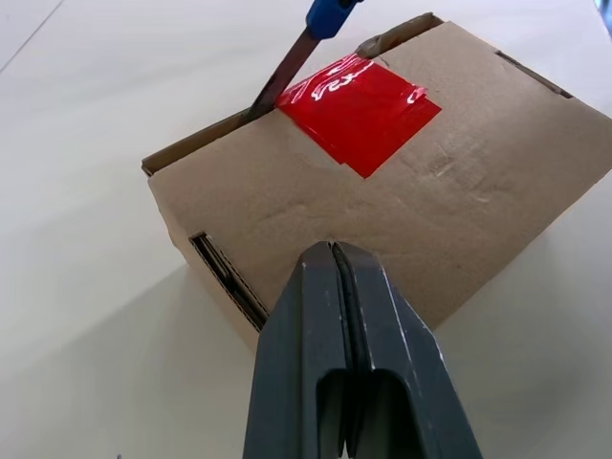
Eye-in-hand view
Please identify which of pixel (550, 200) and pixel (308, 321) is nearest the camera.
pixel (308, 321)
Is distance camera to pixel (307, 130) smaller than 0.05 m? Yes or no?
no
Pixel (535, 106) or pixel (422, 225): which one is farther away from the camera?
pixel (535, 106)
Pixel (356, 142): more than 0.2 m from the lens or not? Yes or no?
no
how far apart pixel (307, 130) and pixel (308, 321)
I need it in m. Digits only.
0.079
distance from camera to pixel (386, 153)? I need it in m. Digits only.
0.120
